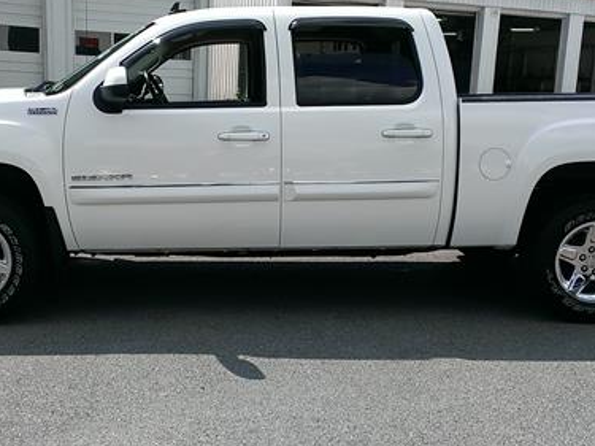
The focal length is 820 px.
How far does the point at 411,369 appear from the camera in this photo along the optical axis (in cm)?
452

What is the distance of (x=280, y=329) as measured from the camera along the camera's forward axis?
5.09 m

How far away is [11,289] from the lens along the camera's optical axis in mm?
4939

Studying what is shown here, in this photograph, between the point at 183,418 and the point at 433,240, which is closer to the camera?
the point at 183,418

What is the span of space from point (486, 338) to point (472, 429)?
129 centimetres

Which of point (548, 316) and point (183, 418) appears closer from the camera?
point (183, 418)

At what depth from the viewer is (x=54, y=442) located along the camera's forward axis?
3.58 meters

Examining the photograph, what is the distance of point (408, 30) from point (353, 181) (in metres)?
1.06

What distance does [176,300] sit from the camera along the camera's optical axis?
5611mm

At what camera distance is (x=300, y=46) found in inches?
200

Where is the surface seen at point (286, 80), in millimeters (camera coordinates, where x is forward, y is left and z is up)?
(4995, 69, 879)

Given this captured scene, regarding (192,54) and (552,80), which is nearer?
(192,54)

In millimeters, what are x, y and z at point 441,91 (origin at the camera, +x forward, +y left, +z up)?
(5091, -900, 822)

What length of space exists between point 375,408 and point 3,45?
14830 mm

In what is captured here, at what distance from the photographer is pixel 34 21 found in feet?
54.7

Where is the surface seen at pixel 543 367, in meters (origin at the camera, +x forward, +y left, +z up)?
(4.62, -1.37, -0.80)

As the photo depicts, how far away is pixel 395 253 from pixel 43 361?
2.27 metres

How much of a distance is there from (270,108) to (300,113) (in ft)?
0.61

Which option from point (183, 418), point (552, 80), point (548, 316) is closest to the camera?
point (183, 418)

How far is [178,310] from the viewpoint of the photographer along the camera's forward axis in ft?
17.7

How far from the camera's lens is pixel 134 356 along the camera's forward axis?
458cm

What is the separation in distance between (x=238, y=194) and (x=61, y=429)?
71.4 inches

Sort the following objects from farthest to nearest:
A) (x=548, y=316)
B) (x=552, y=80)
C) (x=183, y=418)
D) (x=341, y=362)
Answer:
(x=552, y=80) > (x=548, y=316) > (x=341, y=362) > (x=183, y=418)
